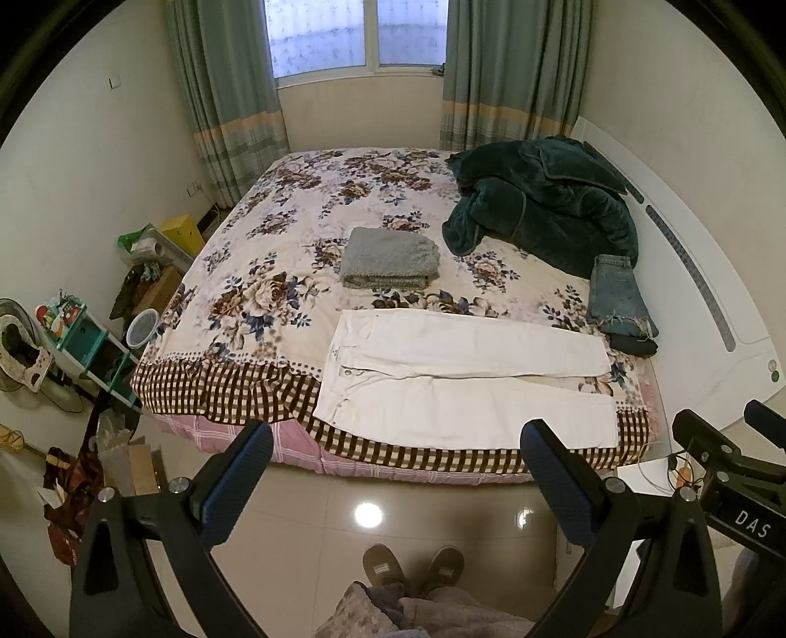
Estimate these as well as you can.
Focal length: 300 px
Input: how wide the folded grey garment at (388, 258) is? Tell me briefly.
Output: Roughly 0.313 m.
Input: Of the dark garment at (633, 346) and the bed at (275, 255), which one is farther from the camera? Tell me briefly.
Output: The bed, I'd say.
Input: Depth reading at the folded grey garment at (388, 258)? Tell me briefly.
Output: Estimated at 0.935 m.
